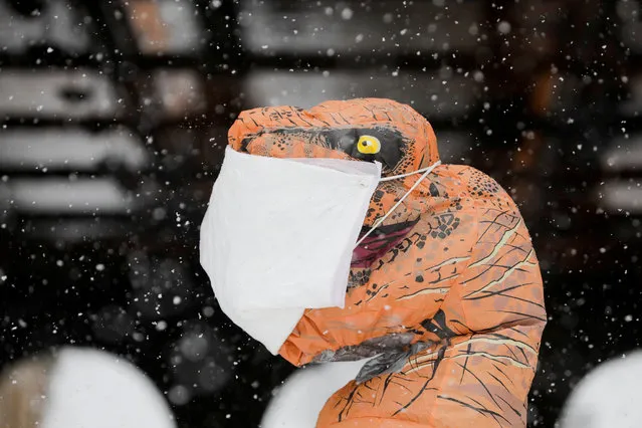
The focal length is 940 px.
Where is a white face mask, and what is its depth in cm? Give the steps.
Location: (284, 237)
Endpoints: (226, 313), (343, 161)
Size in the image = sqrt((343 - 226)^2 + (313 - 161)^2) = 192 px
Physical size: about 38.4 cm
Depth = focal length * physical size / size in the image = 940 * 38.4 / 192 = 188.0 cm
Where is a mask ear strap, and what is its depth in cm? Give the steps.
Location: (402, 198)
Endpoints: (356, 246), (437, 161)
Size in the image = sqrt((437 - 356)^2 + (246 - 161)^2) = 117 px
Physical size: about 24.4 cm
Depth = focal length * physical size / size in the image = 940 * 24.4 / 117 = 196.0 cm
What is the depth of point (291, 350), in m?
2.06
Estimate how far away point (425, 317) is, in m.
2.02
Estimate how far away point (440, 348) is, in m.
2.02
